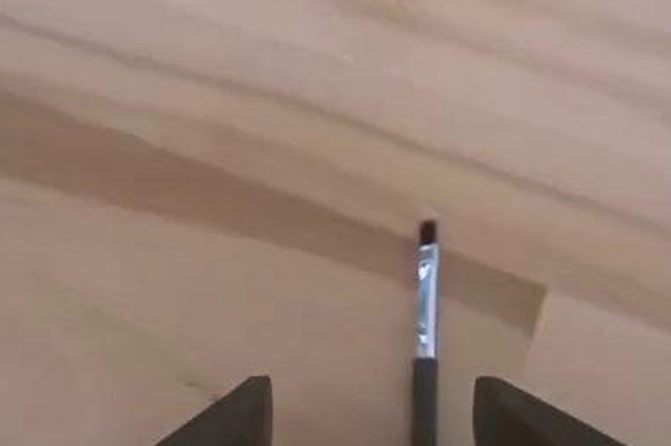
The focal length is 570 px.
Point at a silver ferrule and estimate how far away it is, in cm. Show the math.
Location: (427, 251)
Edges: (426, 358), (429, 244)
Apparent size = √((429 − 426)² + (358 − 244)²) = 114 px
Physical size ≈ 3.0 cm
Depth = focal length × physical size ÷ apparent size = 570 × 3.0 ÷ 114 = 15.0 cm
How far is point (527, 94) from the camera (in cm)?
16.4
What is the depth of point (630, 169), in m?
0.16
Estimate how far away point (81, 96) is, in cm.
16.7
